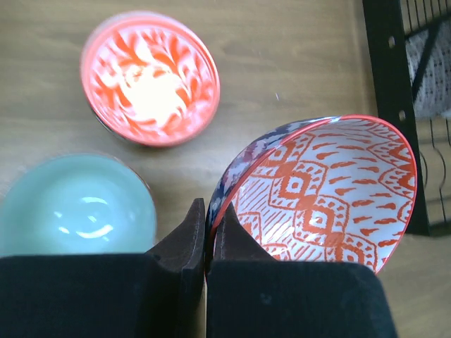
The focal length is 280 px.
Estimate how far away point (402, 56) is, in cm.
33.5
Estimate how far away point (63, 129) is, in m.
0.27
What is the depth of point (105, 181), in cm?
24.1
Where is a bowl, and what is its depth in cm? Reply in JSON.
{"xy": [149, 72], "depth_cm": 27.3}
